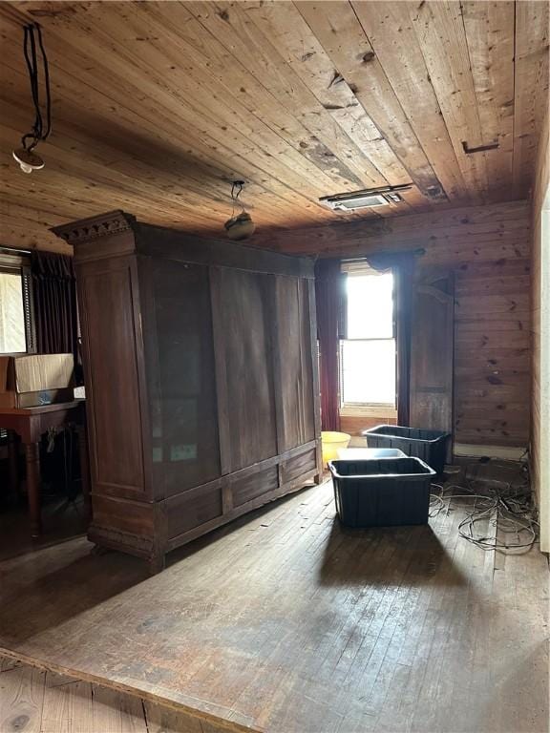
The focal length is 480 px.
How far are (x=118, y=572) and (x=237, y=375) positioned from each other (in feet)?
4.69

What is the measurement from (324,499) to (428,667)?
2.00 meters

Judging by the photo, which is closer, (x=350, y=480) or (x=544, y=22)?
(x=544, y=22)

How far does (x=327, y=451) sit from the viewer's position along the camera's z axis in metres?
4.81

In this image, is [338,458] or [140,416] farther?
[338,458]

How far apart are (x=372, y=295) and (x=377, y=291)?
66 mm

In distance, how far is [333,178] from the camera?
3.59 m

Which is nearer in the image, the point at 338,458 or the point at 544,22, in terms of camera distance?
the point at 544,22

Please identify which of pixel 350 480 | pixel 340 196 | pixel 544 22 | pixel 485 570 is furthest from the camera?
pixel 340 196

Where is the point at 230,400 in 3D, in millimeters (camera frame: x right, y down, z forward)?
(-307, 234, 3303)

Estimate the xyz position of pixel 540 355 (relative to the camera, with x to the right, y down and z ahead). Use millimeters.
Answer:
(1528, -63, 2746)

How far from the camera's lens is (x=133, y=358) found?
8.99ft

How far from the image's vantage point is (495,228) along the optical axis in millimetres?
4496

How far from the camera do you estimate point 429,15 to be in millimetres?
1753

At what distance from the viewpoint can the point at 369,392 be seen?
5.43 meters

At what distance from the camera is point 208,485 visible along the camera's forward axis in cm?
308

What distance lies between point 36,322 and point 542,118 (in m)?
4.51

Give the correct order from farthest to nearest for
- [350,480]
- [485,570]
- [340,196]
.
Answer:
[340,196], [350,480], [485,570]

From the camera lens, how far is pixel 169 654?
199cm

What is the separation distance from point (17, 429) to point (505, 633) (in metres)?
2.91

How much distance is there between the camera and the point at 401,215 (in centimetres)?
484

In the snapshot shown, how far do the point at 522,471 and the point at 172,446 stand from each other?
3169mm

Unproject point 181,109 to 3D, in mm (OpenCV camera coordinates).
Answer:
(-462, -1278, 2373)
